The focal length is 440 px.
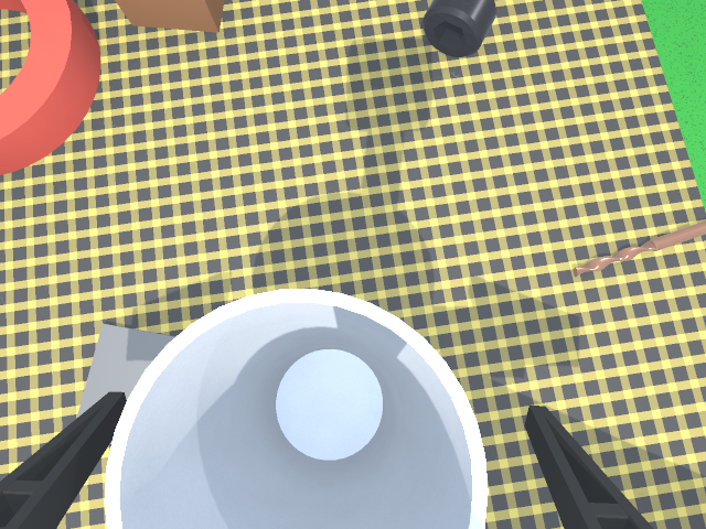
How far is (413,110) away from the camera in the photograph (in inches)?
8.85

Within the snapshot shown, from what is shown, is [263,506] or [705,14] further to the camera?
[705,14]

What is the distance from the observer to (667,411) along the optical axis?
19.9 centimetres

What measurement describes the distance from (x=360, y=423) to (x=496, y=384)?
2.54 inches

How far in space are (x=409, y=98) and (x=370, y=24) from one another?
4.7cm

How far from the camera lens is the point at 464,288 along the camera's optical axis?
0.209 metres

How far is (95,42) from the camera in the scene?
9.02 inches

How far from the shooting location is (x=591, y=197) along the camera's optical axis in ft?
0.709

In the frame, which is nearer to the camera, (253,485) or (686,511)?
(253,485)

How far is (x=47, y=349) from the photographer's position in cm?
20.6

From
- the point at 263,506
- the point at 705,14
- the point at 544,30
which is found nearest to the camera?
the point at 263,506

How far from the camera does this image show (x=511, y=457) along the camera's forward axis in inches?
7.71

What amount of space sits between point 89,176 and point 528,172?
218mm

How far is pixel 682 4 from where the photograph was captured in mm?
1261

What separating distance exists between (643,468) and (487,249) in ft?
0.385

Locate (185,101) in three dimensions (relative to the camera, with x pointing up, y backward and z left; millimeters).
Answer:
(83, -227, 86)

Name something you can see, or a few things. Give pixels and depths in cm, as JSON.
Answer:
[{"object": "cup", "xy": [297, 425], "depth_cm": 19.5}]

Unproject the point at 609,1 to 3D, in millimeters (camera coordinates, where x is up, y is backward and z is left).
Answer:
(139, -235, -136)
